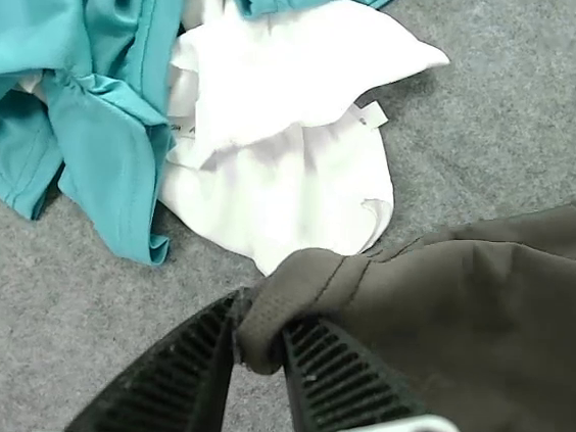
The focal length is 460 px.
Would the crumpled white shirt located at x=284, y=133 be more than 590 millimeters from the camera in this shot? Answer yes or no.
no

Tell me if point x=169, y=326 is farther away than the teal shirt located at x=80, y=93. Answer yes or no.
yes

What is the Euclidean distance between the teal shirt located at x=80, y=93 and point x=373, y=401 in mm? Leave out the unit.
208

How far is the crumpled white shirt located at x=284, y=133 from point x=474, y=94 in mm? Leave out the unit.
121

How far from the camera would you say point x=267, y=102 is in mm? Leave out the unit.
239

Tell me the distance between the camera and point x=373, y=401. Give it in mm. Leave out the unit.
86

I need to know if point x=42, y=117 is closer than 100 millimeters to the camera. Answer yes or no.
no

